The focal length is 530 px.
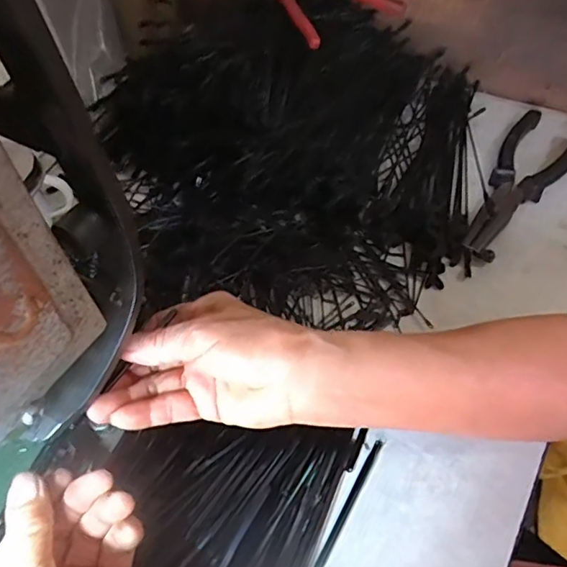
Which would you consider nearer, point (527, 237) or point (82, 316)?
point (82, 316)

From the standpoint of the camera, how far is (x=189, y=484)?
0.314 meters

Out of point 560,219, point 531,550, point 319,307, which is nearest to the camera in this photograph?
point 319,307

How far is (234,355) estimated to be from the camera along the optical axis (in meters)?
0.267

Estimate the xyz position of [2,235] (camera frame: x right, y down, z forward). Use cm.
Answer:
(-8.3, -1.4, 15.3)

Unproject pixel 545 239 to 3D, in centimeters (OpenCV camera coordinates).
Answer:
(20.4, -3.4, 42.2)

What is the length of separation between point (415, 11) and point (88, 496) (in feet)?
1.636

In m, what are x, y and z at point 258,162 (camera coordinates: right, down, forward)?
(-0.020, -0.094, 0.413)

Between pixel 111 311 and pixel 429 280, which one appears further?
pixel 429 280

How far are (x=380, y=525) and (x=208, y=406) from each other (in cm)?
12.0

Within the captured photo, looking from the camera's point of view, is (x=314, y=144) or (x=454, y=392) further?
(x=314, y=144)

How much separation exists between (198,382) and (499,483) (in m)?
0.186

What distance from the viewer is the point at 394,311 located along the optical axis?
388 mm

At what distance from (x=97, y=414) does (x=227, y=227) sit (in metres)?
0.195

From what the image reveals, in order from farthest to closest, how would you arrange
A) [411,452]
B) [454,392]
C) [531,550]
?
[531,550] > [411,452] > [454,392]

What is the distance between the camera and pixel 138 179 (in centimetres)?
49.1

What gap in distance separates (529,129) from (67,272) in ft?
1.455

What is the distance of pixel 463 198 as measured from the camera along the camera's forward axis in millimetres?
447

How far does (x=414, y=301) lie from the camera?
1.291ft

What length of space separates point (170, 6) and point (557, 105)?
14.79 inches

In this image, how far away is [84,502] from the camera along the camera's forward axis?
0.824 ft

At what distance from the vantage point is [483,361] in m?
0.281

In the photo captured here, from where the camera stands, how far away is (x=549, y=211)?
43.6 centimetres
